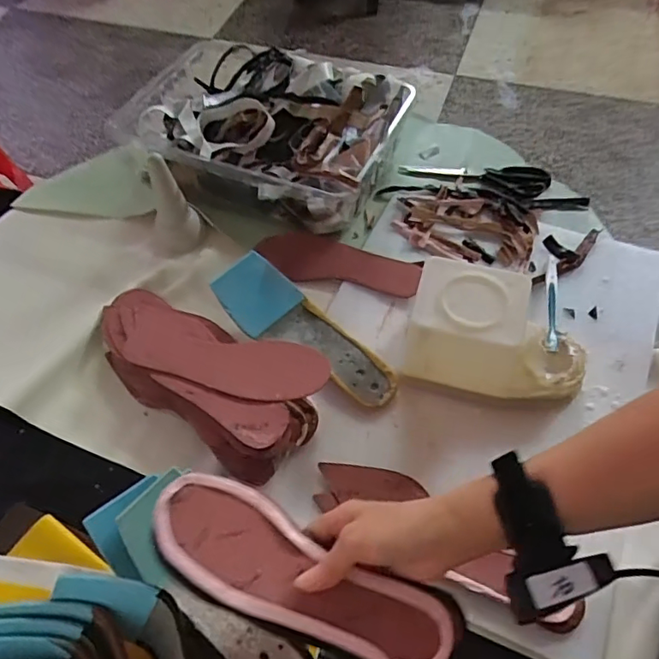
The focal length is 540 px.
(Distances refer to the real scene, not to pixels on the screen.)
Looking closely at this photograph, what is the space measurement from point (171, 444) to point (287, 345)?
0.168 metres

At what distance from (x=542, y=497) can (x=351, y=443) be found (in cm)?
25.4

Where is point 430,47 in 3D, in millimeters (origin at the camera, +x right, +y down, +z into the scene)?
(398, -1116, 2155)

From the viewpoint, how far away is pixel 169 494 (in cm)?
43.9

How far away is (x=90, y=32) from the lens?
2.263 m

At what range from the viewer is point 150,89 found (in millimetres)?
817

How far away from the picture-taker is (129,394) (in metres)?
0.637

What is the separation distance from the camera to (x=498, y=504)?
365 mm

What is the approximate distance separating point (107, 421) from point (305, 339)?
0.807ft

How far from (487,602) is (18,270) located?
71.2 centimetres

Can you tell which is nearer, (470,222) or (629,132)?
(470,222)

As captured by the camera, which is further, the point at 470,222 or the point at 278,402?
the point at 470,222

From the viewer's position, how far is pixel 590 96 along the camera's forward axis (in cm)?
205.1

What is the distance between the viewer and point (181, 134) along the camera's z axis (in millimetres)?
783

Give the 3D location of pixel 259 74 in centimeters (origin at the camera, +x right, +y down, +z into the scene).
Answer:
(-10.7, -39.2, 83.8)

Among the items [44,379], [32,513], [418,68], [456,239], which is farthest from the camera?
[418,68]

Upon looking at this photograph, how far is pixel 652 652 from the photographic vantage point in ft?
1.482

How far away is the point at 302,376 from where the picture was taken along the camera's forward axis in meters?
0.573

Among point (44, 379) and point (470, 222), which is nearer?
point (44, 379)

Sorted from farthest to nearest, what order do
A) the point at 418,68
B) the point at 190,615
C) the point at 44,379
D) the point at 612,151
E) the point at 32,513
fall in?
the point at 418,68
the point at 612,151
the point at 44,379
the point at 32,513
the point at 190,615

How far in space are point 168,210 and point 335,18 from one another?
2246 millimetres

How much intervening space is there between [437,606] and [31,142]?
212.9 cm

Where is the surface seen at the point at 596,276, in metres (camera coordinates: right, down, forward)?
(0.337, -0.066, 0.688)
